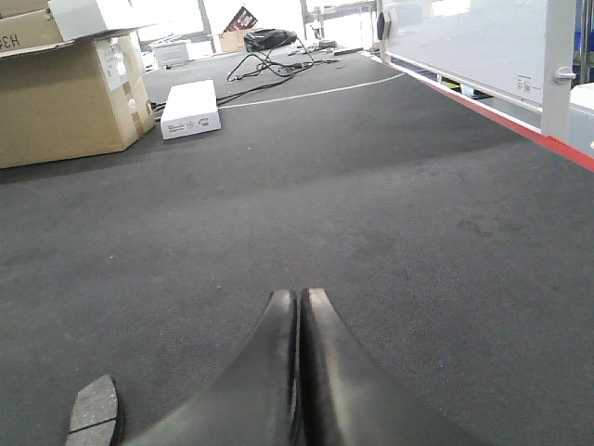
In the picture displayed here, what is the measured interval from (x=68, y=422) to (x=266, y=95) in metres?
1.249

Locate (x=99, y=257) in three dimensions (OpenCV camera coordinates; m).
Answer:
(-0.249, 0.066, 0.582)

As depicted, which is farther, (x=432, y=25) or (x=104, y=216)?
(x=432, y=25)

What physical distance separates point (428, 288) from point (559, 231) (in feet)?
0.538

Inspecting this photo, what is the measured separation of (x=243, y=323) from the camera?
0.416m

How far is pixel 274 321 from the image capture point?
104 millimetres

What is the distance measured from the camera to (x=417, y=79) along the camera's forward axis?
1.291 m

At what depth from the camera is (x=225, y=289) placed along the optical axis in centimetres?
47.1

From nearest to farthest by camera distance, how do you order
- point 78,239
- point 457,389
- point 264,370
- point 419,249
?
point 264,370 < point 457,389 < point 419,249 < point 78,239

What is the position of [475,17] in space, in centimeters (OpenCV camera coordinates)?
(38.7, -40.9, 101.2)

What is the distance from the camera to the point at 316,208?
61.8 centimetres

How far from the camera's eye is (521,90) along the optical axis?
2.745 ft

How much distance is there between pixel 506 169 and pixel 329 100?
679 mm

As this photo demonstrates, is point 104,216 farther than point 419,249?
Yes

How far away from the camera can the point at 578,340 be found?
33.7 cm

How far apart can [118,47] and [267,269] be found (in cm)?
89.4

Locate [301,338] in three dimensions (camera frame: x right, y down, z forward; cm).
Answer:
(0.1, 3.0, 10.4)

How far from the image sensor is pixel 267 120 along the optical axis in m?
1.142

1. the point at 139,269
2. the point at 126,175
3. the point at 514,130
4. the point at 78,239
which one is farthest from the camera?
the point at 126,175

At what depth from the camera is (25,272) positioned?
578 mm

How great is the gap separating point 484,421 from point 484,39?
885 millimetres

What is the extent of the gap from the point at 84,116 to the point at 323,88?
2.288 ft

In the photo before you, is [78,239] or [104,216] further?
[104,216]
